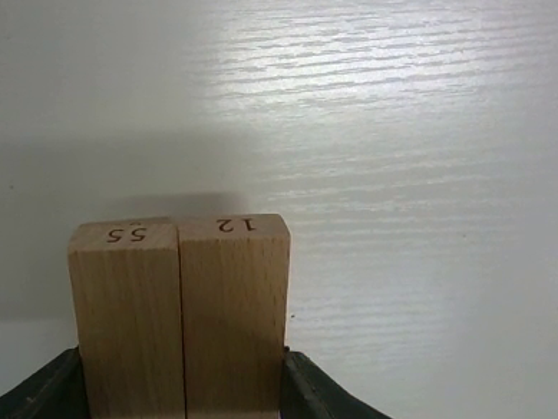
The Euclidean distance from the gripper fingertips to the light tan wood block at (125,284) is 3.1 centimetres.
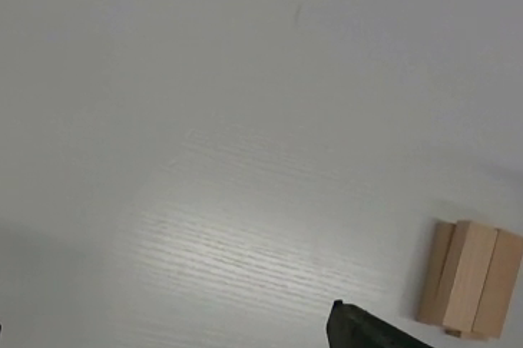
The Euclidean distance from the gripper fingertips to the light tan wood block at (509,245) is 33.8 centimetres.
